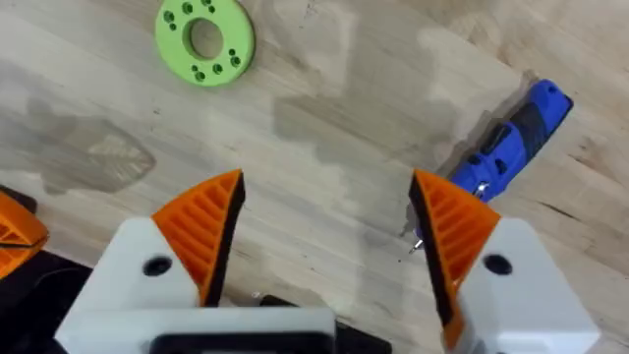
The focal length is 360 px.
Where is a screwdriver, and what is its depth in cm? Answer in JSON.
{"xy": [511, 147], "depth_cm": 35.8}
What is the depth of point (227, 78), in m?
0.349
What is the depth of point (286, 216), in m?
0.435
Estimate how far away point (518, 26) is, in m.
0.346
